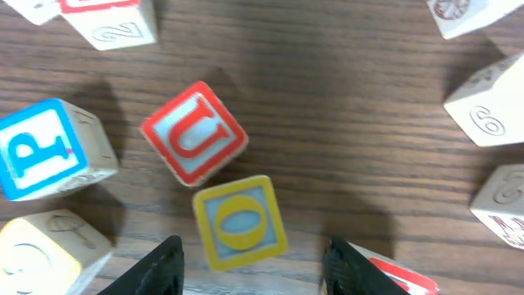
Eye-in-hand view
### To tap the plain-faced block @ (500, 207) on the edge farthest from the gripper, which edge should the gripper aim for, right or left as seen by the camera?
Right

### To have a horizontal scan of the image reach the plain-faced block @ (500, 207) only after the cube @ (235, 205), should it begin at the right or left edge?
Left

